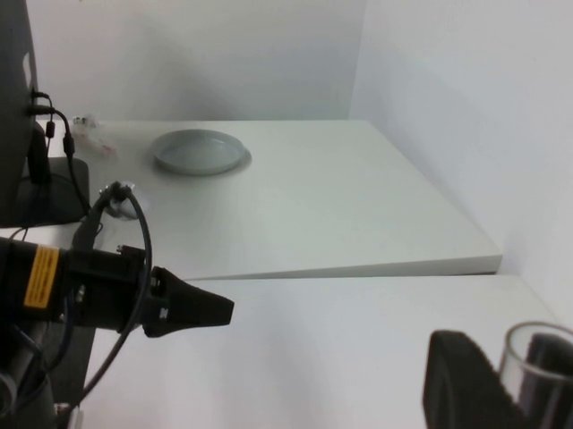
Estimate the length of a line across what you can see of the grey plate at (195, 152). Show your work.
Actual size: about 20.8 cm
Opposite edges: (152, 152), (245, 152)
Apparent size = 245 - 152 = 93 px
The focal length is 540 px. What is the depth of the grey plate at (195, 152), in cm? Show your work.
Distance = focal length * actual size / apparent size = 540 * 20.8 / 93 = 120.8 cm
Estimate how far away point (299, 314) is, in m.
0.758
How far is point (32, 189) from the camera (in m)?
1.024
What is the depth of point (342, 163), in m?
1.220
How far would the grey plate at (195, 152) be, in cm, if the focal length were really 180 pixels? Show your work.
Distance = focal length * actual size / apparent size = 180 * 20.8 / 93 = 40.3 cm
